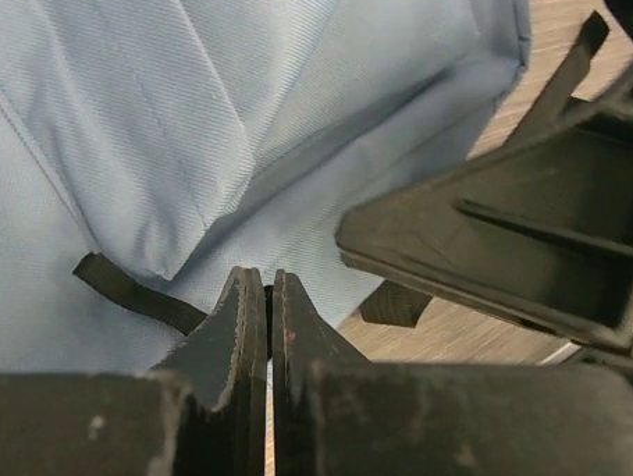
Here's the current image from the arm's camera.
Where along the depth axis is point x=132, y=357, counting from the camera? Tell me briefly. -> Close to 215 millimetres.
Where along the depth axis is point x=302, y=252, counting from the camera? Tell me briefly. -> Close to 225 millimetres.
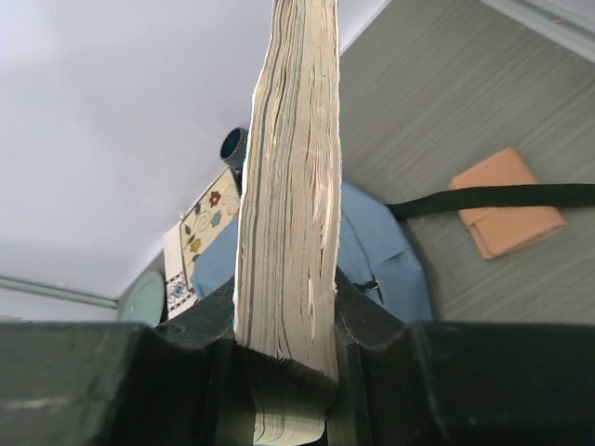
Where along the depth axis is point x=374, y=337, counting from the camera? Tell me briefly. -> Close to 71 millimetres.
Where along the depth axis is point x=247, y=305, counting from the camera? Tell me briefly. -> Close to 90 millimetres.
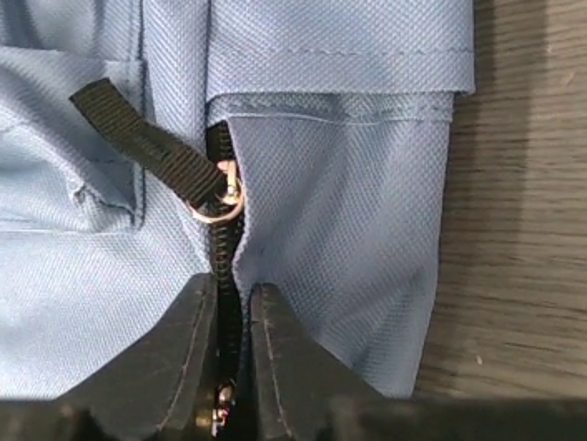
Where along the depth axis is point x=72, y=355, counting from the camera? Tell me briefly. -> Close to 176 millimetres.
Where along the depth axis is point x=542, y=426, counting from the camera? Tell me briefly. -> Close to 35 millimetres.
